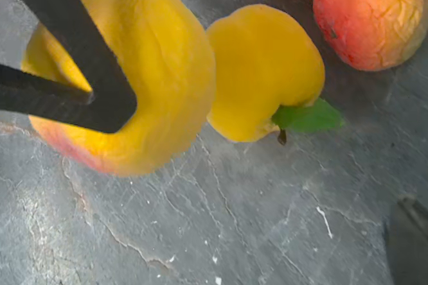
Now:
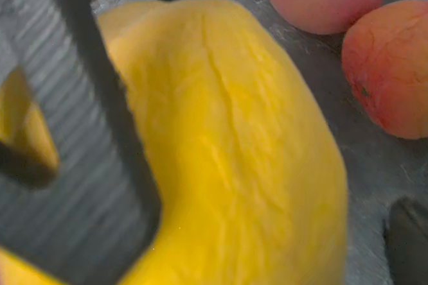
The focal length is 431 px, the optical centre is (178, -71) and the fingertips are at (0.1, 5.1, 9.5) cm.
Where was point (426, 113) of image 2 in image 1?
[384, 46]
